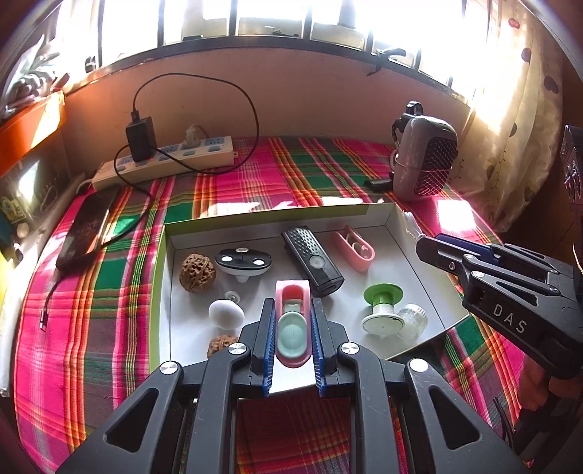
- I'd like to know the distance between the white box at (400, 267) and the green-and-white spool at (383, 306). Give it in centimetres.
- 7.9 centimetres
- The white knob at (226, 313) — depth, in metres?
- 0.144 metres
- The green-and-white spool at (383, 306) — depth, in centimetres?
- 15.4 centimetres
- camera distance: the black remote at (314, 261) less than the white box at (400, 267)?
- yes
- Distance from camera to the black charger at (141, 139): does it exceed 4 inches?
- yes
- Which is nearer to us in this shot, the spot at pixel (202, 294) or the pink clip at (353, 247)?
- the spot at pixel (202, 294)
